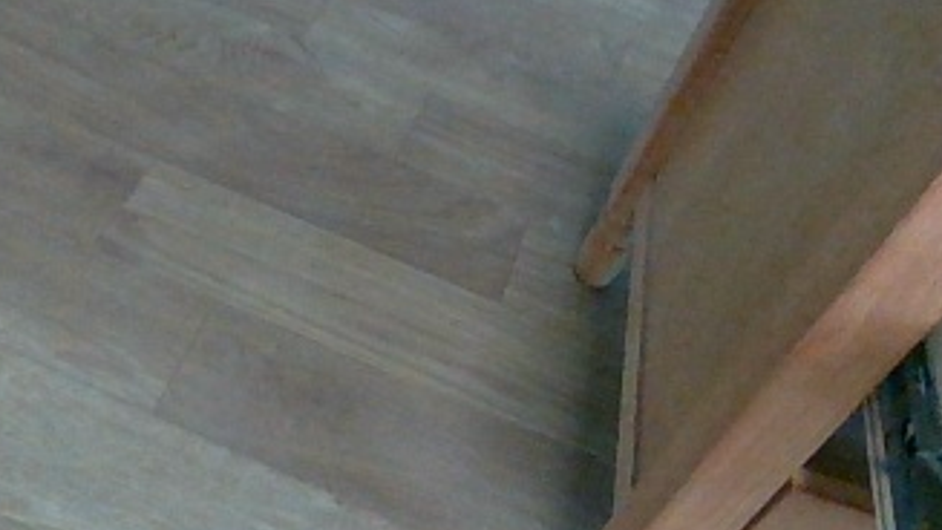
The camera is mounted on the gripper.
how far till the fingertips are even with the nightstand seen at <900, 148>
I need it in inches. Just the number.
12

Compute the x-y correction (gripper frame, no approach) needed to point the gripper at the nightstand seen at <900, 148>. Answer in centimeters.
right by 20, down by 10

